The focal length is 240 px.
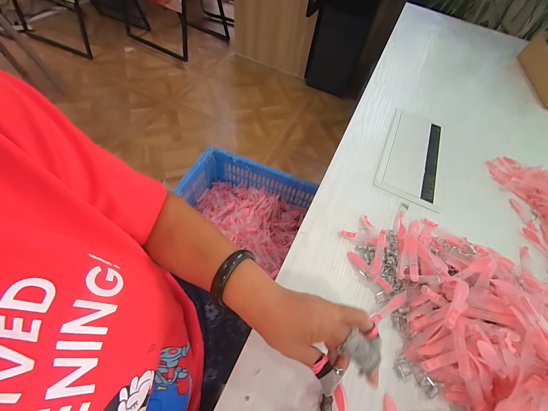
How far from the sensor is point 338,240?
1.333 ft

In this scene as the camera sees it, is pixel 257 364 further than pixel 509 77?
No

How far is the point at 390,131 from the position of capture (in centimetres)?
59.9

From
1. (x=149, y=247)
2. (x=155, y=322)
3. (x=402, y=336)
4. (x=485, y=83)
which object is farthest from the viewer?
(x=485, y=83)

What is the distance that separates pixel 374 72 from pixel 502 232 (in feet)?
1.839

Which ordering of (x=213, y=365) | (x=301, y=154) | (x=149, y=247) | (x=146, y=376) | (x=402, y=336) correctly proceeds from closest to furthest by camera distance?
1. (x=146, y=376)
2. (x=149, y=247)
3. (x=402, y=336)
4. (x=213, y=365)
5. (x=301, y=154)

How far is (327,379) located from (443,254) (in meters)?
0.292

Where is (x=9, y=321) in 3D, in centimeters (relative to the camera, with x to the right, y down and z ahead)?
(-16.2, 7.1, 14.8)

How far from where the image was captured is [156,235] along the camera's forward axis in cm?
29.3

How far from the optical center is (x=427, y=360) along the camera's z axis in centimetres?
29.3

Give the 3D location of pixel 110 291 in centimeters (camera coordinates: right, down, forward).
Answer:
(-14.0, 7.4, 20.7)

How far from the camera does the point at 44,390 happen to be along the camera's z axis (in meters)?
0.152

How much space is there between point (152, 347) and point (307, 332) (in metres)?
0.158

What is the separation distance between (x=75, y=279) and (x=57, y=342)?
0.042 m

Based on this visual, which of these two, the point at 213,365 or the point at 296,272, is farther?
the point at 213,365

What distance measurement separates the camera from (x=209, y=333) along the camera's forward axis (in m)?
0.426

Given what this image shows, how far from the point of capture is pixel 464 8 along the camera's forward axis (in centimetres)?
128.0

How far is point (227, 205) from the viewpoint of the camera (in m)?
0.936

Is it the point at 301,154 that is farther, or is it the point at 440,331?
the point at 301,154

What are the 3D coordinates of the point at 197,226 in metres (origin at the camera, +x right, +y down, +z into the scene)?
(-0.094, 0.026, 0.298)

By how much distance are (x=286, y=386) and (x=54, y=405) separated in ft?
0.723

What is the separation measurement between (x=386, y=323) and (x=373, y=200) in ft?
0.716

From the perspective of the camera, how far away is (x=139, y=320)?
0.771 ft
